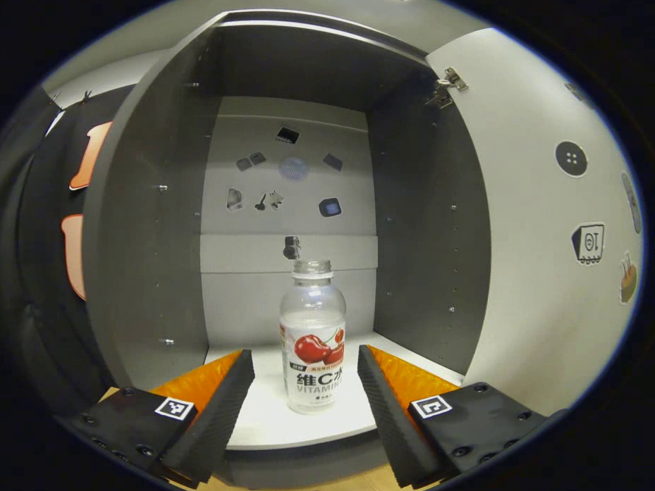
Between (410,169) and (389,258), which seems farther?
(389,258)

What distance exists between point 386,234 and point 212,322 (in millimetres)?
374

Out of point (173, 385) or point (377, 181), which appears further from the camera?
point (377, 181)

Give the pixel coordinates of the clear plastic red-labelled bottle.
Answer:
(312, 338)

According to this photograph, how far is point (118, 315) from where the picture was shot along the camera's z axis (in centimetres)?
8.8

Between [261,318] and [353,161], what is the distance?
412mm

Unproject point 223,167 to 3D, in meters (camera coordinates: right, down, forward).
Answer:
(-0.192, -0.169, 0.368)

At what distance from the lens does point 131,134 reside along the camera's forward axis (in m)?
0.090

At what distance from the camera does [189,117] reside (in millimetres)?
202

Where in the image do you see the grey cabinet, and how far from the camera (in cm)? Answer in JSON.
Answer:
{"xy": [150, 225], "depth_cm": 14.8}

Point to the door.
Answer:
[531,225]

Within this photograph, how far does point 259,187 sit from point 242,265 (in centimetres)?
16.5

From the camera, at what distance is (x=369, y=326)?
445 millimetres

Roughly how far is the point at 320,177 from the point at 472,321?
1.282 feet

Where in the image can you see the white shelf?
(270, 426)

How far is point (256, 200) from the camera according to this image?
1.263ft

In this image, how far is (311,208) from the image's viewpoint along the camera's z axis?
42.1cm

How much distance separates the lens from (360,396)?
21.6 cm

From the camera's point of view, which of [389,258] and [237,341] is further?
[389,258]

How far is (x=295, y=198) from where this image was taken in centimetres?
41.2

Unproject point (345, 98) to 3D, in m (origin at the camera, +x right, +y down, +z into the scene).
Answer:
(0.054, -0.398, 0.433)
